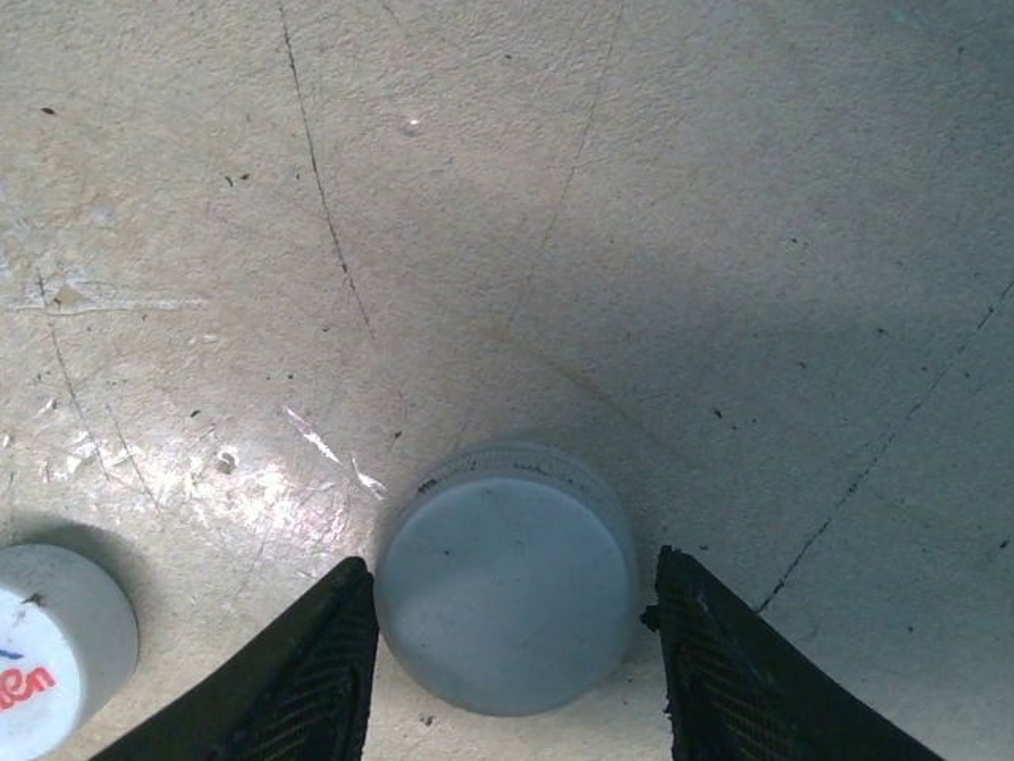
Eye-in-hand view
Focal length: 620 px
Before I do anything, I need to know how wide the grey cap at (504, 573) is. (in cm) 4
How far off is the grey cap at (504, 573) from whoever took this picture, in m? 0.08
